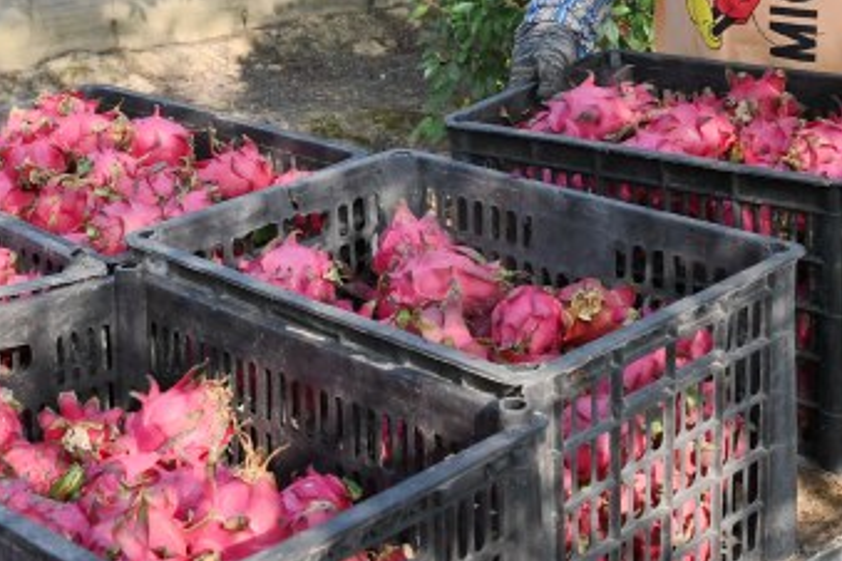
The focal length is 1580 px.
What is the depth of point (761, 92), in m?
2.504
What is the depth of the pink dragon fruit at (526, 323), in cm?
192.2
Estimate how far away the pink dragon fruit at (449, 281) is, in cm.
205.3
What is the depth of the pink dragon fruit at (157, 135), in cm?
283.6
